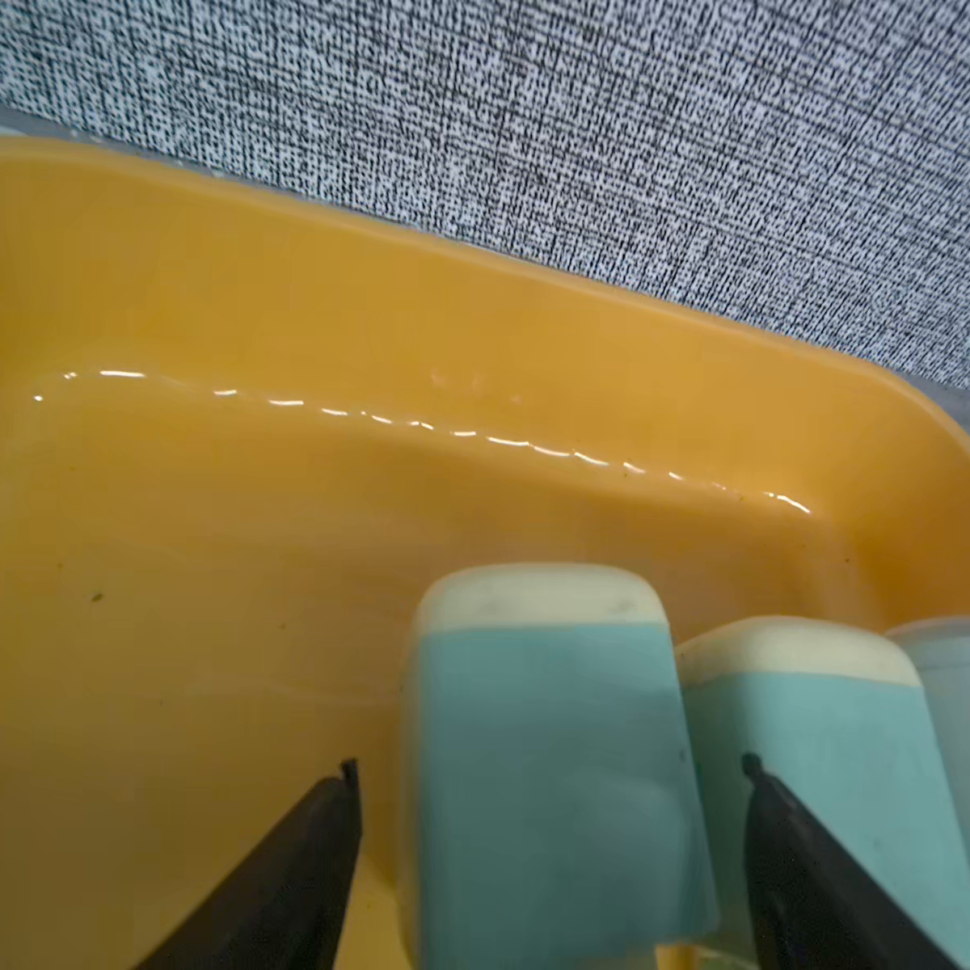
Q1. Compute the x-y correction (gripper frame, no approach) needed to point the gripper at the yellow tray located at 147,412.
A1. left by 13.2cm, up by 2.9cm

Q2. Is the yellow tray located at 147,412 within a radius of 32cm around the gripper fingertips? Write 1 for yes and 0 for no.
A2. 1

